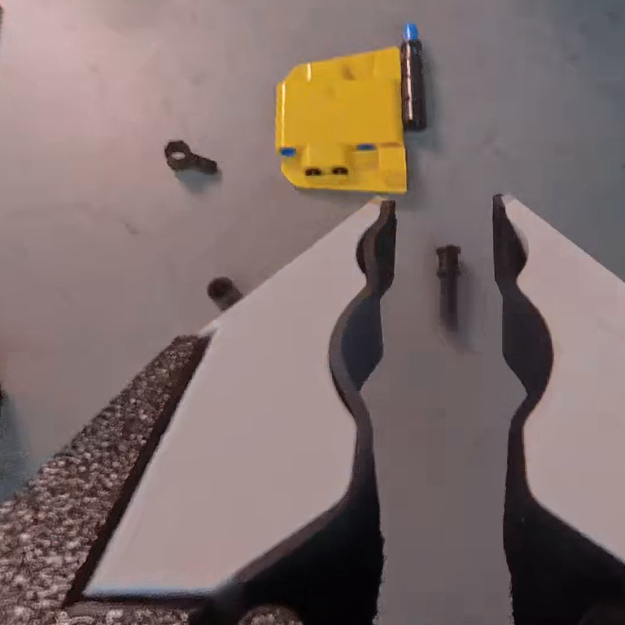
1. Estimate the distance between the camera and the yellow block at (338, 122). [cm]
Roughly 20.3 cm.
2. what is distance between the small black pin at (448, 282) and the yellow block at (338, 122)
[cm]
Roughly 6.2 cm.
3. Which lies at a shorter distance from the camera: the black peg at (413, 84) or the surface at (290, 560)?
The surface at (290, 560).
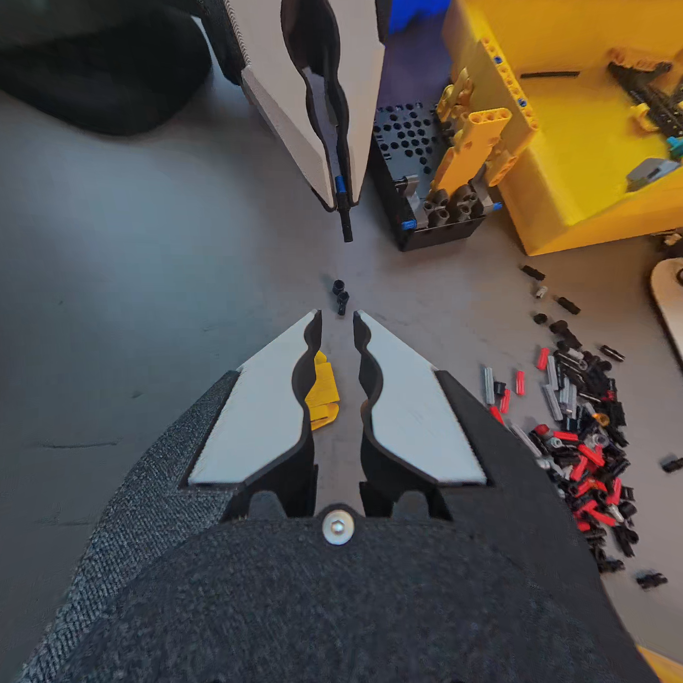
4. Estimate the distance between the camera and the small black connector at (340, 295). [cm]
Roughly 18.8 cm.
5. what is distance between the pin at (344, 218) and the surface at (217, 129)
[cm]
Roughly 14.9 cm.
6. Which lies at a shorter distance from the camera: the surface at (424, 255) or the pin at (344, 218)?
The pin at (344, 218).
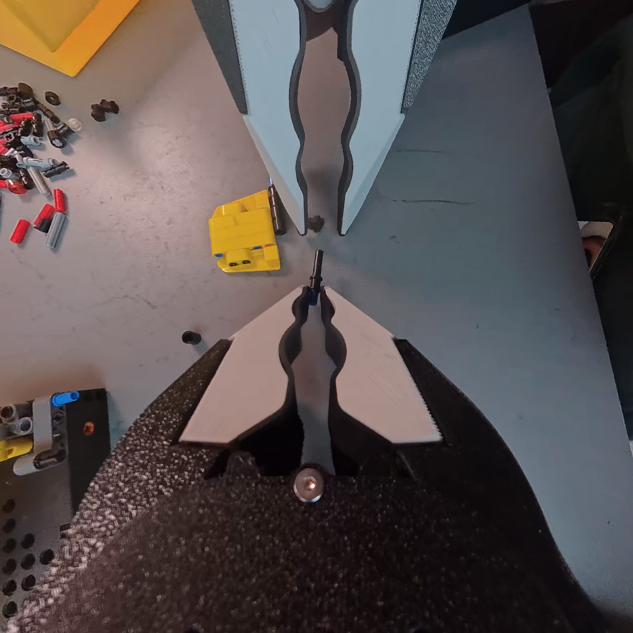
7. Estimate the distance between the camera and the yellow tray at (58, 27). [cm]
Roughly 16.5 cm.
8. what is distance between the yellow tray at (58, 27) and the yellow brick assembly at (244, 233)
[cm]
Roughly 17.3 cm.
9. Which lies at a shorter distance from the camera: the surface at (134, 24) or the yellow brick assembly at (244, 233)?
The yellow brick assembly at (244, 233).
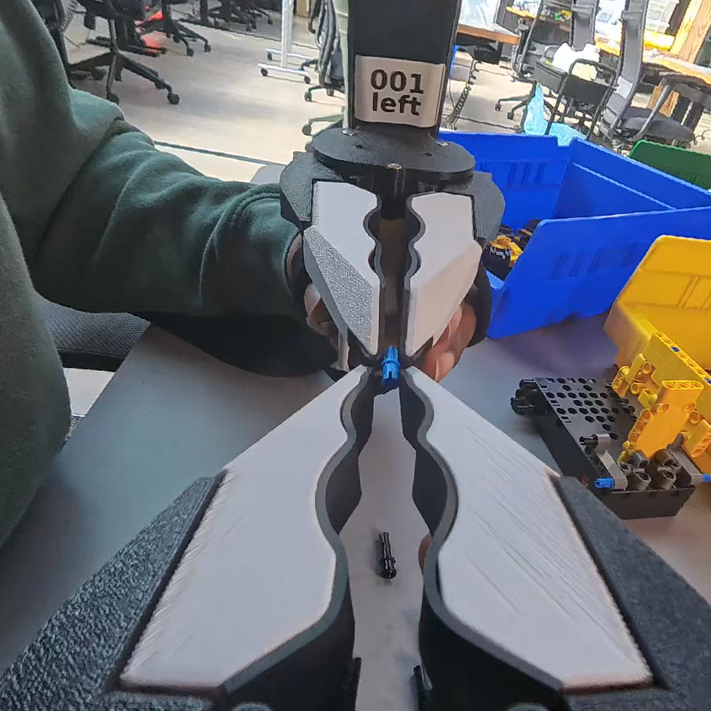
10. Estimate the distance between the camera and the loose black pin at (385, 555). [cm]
Roughly 24.0 cm.
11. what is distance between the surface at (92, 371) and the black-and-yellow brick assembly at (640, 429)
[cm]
Roughly 40.5 cm.
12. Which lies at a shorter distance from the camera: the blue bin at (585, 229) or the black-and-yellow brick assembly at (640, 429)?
The black-and-yellow brick assembly.
